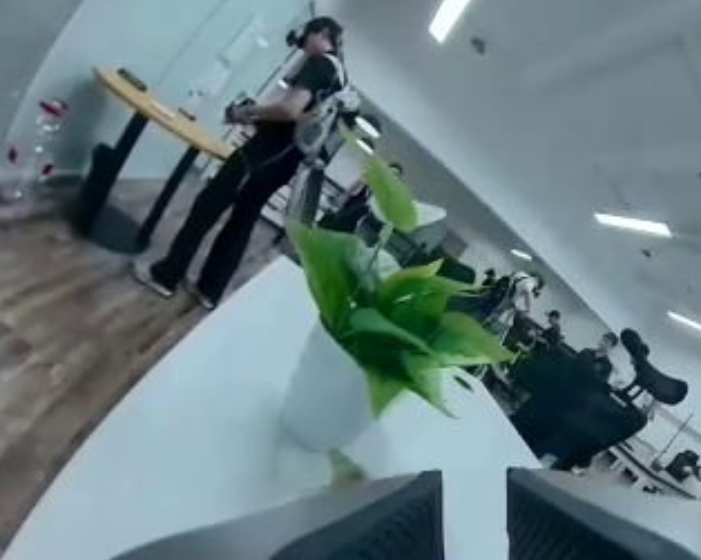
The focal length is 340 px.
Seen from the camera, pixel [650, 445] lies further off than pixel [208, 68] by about 0.7 m.
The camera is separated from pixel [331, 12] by 3.8 m.
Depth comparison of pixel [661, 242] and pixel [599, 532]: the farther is pixel [661, 242].
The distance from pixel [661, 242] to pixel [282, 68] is 5.5 m.
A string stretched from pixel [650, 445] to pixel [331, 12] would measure 7.7 m.
